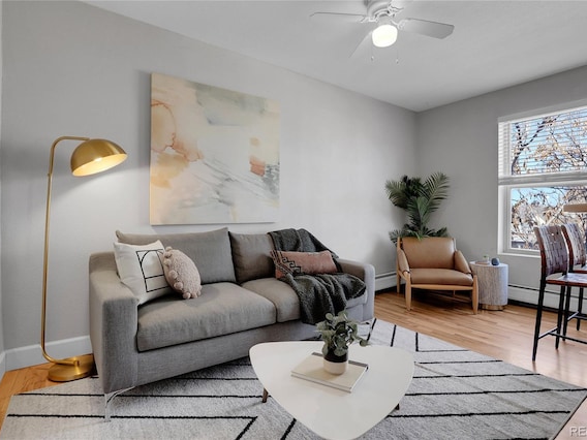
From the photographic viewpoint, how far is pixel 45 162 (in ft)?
7.95

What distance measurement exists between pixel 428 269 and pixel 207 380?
2.87 meters

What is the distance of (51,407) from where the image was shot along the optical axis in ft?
6.23

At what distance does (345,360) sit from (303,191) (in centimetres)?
247

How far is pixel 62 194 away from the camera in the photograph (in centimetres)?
247

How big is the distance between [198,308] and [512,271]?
371 centimetres

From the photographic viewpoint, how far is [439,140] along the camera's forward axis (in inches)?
185

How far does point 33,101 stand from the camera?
2.37 m

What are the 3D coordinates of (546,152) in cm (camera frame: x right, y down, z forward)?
(287, -77, 373)

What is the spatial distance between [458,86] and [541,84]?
85 centimetres

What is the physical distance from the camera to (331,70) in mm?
3601

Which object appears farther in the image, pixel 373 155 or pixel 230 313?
pixel 373 155

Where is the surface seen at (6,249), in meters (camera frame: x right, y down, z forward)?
(-1.88, 0.19, 2.29)

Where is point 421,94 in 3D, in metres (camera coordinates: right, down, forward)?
(1.64, -1.61, 4.26)

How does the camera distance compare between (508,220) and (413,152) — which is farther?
(413,152)

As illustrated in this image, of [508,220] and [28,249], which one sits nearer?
[28,249]

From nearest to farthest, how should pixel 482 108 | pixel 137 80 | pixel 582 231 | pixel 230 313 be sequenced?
pixel 230 313 → pixel 137 80 → pixel 582 231 → pixel 482 108

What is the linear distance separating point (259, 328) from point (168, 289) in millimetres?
666

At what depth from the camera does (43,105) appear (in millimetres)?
2406

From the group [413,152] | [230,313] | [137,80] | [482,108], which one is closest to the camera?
[230,313]

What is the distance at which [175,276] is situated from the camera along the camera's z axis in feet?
7.33

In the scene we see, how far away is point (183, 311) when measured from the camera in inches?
80.5

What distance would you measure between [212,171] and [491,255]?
350cm
